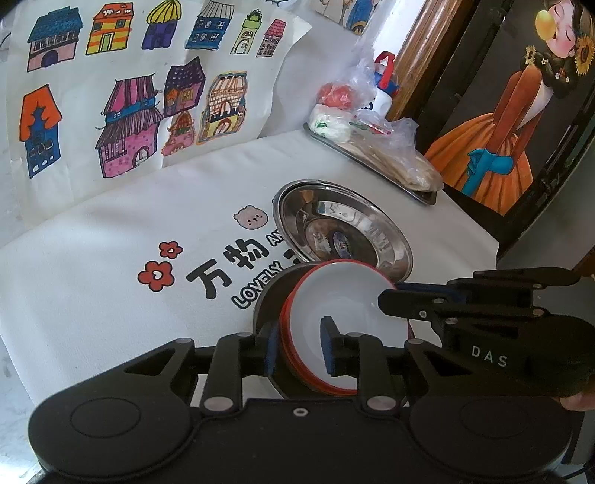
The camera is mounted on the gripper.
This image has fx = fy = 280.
| farther from viewpoint the surface at 294,93 vs the surface at 109,320 | surface at 294,93 |
| less depth (the surface at 485,182 vs the surface at 321,228) | surface at 321,228 |
| the surface at 220,53 rearward offset from the surface at 423,370 (millimetres) | 190 |
